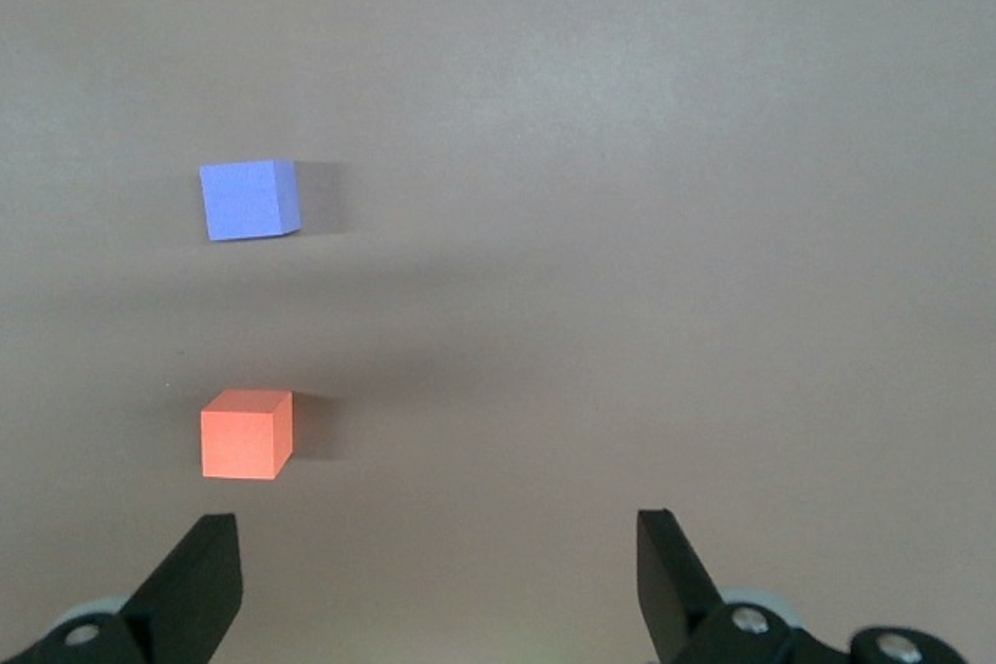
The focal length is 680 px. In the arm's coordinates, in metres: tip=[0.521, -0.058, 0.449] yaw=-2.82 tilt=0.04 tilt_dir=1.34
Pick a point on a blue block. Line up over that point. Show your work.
Blue block: at (247, 195)
Spot straight below the gripper: (478, 268)
Gap right in the picture ≈ -0.181 m
Gap up in the picture ≈ 0.069 m
Picture right, in the arm's axes = (cos(yaw), sin(yaw)) = (cos(-2.82), sin(-2.82)) = (-0.949, -0.316)
Picture up, in the arm's axes = (-sin(yaw), cos(yaw)) = (0.316, -0.949)
Move = gap right * picture right + gap up * picture up = -0.181 * (-0.949, -0.316) + 0.069 * (0.316, -0.949) = (0.194, -0.008) m
New position = tip + move = (0.521, -0.058) + (0.194, -0.008) = (0.715, -0.066) m
Length of the move = sqrt(0.194^2 + (-0.008)^2) = 0.194 m
Lined up already (within 0.02 m)? 0.194 >= 0.02, so no
